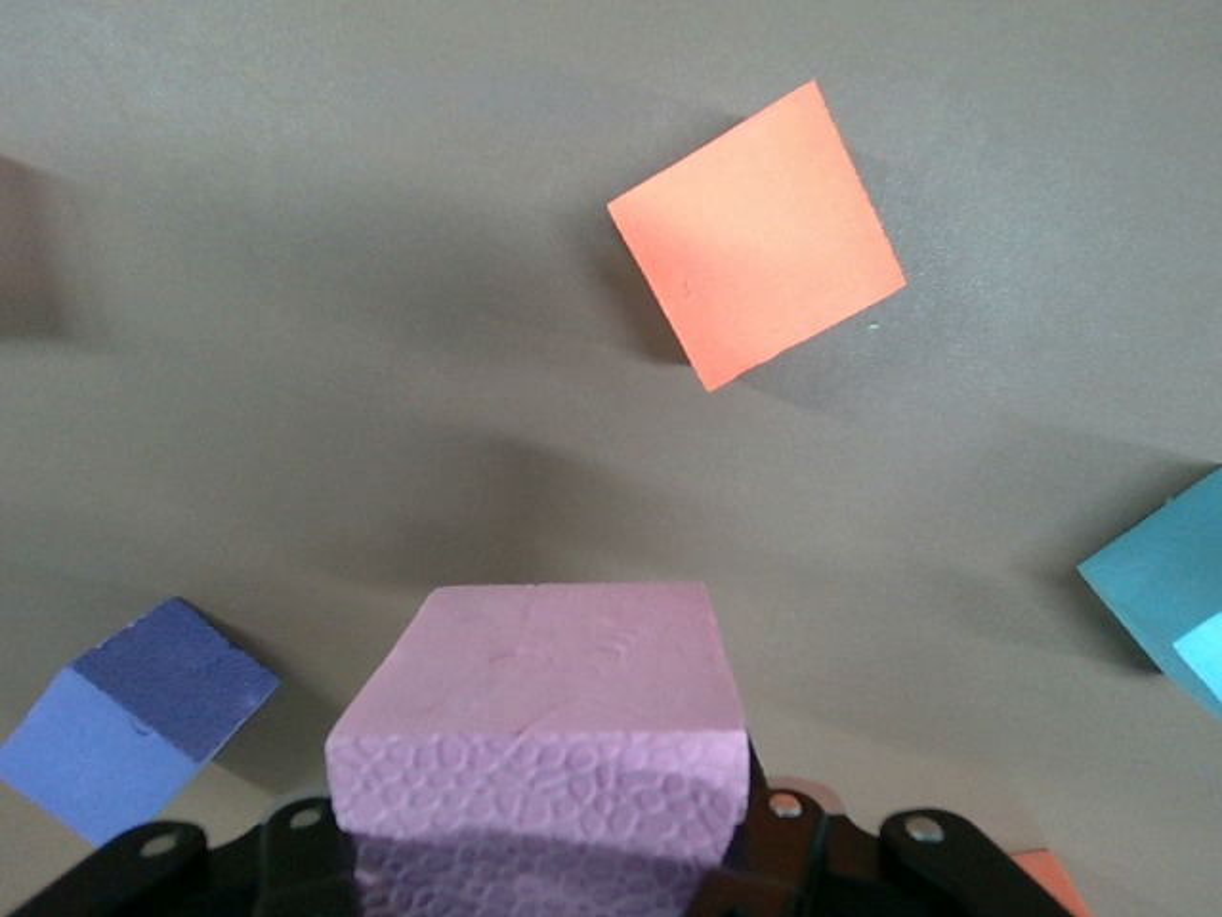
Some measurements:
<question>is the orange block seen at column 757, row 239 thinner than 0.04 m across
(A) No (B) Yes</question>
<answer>A</answer>
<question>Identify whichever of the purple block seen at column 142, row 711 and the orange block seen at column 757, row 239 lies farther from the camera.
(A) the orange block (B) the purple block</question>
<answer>B</answer>
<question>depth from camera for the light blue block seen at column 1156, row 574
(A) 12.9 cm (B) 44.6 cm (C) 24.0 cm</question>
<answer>C</answer>
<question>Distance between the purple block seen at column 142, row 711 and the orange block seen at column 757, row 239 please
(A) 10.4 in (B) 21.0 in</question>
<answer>A</answer>
